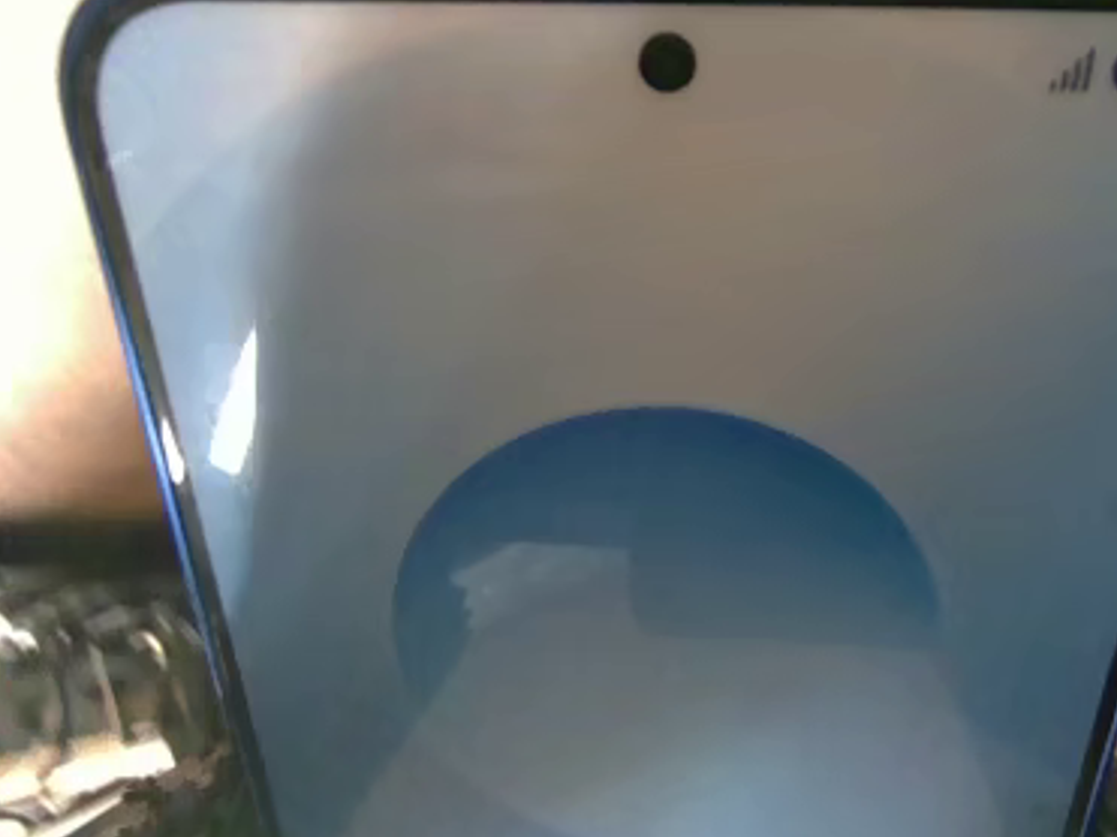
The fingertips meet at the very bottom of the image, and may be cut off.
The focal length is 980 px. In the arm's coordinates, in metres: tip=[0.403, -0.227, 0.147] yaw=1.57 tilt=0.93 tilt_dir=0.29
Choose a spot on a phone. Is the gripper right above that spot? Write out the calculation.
Phone: at (681, 284)
Going straight down, the gripper lands at: (678, 799)
Error right in the image ≈ 0.013 m
Error up in the image ≈ 0.041 m
Image right, in the arm's axes = (cos(yaw), sin(yaw)) = (cos(1.57), sin(1.57)) = (0.001, 1.000)
Image up, in the arm's axes = (-sin(yaw), cos(yaw)) = (-1.000, 0.001)
Move = error right × image right + error up × image up = 0.013 × (0.001, 1.000) + 0.041 × (-1.000, 0.001) = (-0.041, 0.013) m
Target = tip + move = (0.403, -0.227) + (-0.041, 0.013) = (0.362, -0.214) m
Distance to move = √((-0.041)² + 0.013²) = 0.043 m
Lined up (within 0.02 m)? 0.043 ≥ 0.02, so no
